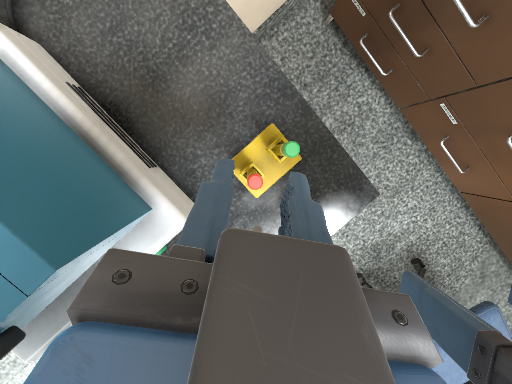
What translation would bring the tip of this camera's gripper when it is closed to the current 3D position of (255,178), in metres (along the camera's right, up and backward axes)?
(-0.002, 0.007, -0.060)

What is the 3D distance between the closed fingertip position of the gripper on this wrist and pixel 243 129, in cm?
16.7

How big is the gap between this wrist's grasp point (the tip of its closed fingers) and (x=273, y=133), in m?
0.16

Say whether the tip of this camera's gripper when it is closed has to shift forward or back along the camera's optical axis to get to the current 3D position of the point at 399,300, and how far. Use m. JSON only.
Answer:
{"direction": "back", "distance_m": 0.083}

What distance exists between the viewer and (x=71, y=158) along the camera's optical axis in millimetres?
188

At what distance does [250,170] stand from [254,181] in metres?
0.06

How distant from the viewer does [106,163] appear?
0.23 meters

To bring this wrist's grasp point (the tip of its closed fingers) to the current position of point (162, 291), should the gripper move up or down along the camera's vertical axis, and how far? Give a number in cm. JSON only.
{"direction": "down", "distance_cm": 3.1}

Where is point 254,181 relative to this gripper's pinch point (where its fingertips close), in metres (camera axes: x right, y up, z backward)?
(-0.003, 0.004, -0.060)

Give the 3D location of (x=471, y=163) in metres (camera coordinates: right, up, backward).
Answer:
(0.843, 0.112, -0.946)

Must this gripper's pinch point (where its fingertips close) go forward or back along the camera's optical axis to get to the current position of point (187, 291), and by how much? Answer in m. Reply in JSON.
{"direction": "back", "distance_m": 0.094}

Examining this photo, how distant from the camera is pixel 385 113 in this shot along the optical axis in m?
1.17

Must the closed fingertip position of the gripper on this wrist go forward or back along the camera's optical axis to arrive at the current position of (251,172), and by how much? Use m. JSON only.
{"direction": "forward", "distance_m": 0.094}

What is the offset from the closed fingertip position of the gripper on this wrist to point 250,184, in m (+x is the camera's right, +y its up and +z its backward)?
(-0.007, 0.001, -0.060)

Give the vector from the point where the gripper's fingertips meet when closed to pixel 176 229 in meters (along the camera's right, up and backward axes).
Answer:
(-0.082, -0.043, -0.086)

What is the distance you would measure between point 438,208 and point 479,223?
9.96 inches

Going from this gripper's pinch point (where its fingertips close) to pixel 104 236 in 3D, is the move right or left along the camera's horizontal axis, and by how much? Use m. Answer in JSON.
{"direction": "left", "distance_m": 0.100}

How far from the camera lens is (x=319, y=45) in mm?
1099

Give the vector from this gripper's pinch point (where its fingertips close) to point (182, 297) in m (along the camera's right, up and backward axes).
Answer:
(-0.021, -0.033, 0.096)

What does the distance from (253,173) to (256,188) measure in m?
0.01
